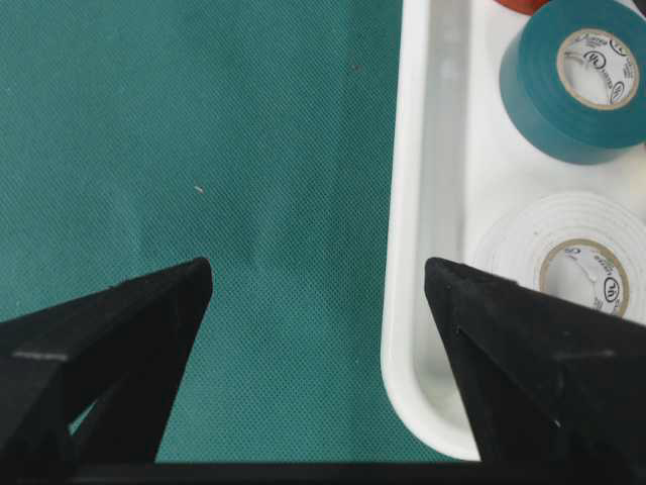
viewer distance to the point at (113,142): 0.257 meters
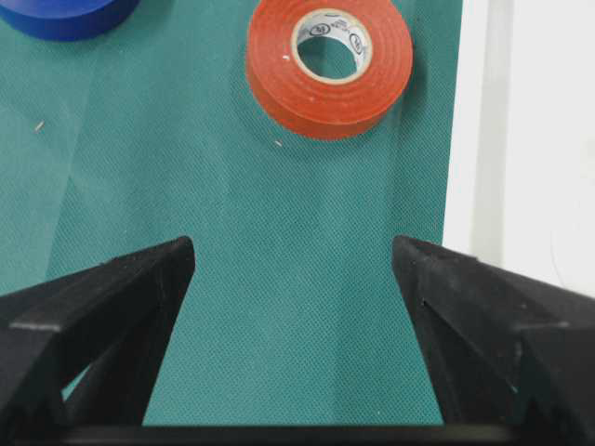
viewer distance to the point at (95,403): 0.118 meters
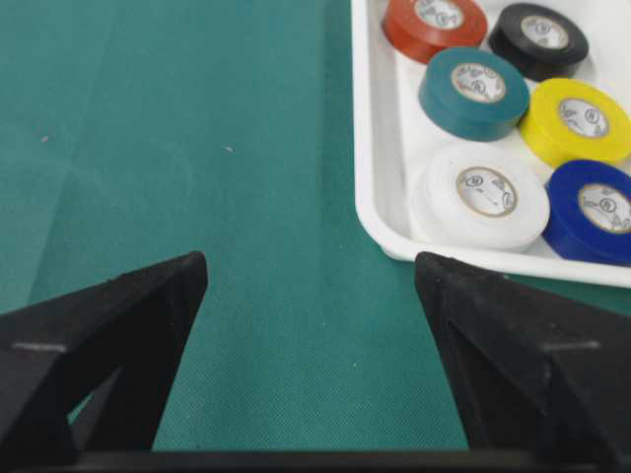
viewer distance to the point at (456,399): 0.129 meters
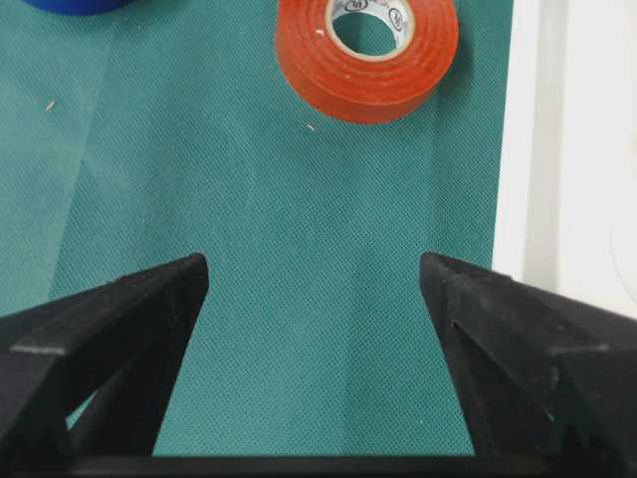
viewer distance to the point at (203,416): 0.230 meters
